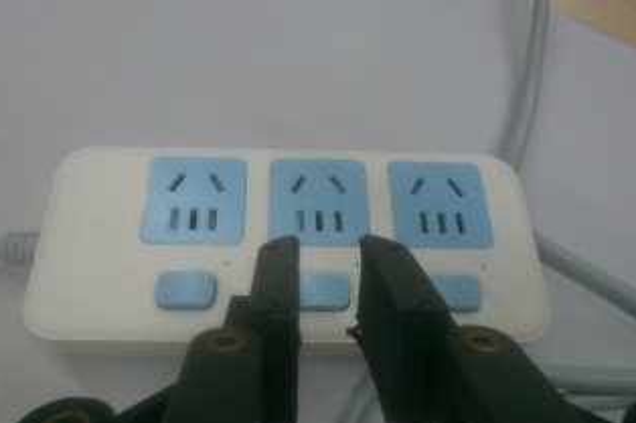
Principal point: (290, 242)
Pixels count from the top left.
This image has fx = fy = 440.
- From the gripper camera's point of view, where exactly is the blue switch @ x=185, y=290? Please answer with x, y, z in mm using the axes x forward, y right, z down.
= (135, -32, 15)
- where is the power strip relative to the camera? answer as x, y, z in mm, using x forward, y right, z down.
= (147, -42, -9)
